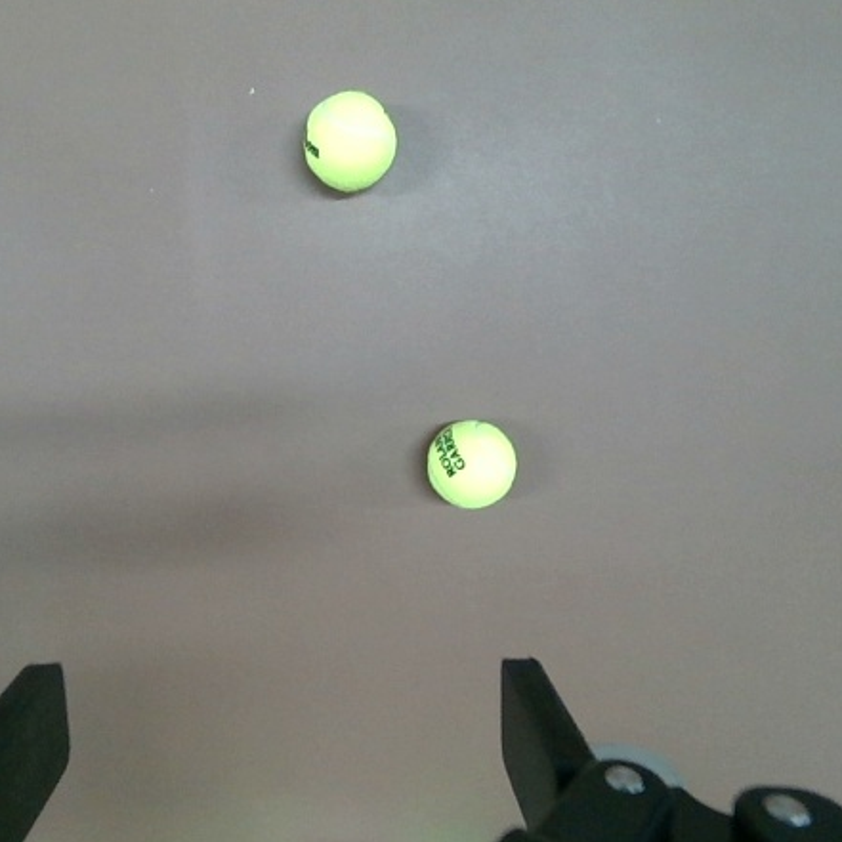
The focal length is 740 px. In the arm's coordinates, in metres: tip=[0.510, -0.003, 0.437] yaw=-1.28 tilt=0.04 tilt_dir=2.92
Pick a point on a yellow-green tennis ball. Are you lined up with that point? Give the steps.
Yellow-green tennis ball: pixel (470, 463)
Spot straight below the gripper: (324, 396)
Offset right in the picture ≈ 0.109 m
Offset up in the picture ≈ -0.043 m
Picture right, in the arm's axes = (cos(yaw), sin(yaw)) = (cos(-1.28), sin(-1.28)) = (0.287, -0.958)
Picture up, in the arm's axes = (-sin(yaw), cos(yaw)) = (0.958, 0.287)
Move = offset right × picture right + offset up × picture up = 0.109 × (0.287, -0.958) + (-0.043) × (0.958, 0.287) = (-0.010, -0.117) m
Goal = tip + move = (0.510, -0.003) + (-0.010, -0.117) = (0.500, -0.120) m
Length of the move = √((-0.010)² + (-0.117)²) = 0.117 m
Lined up (within 0.02 m)? 0.117 ≥ 0.02, so no
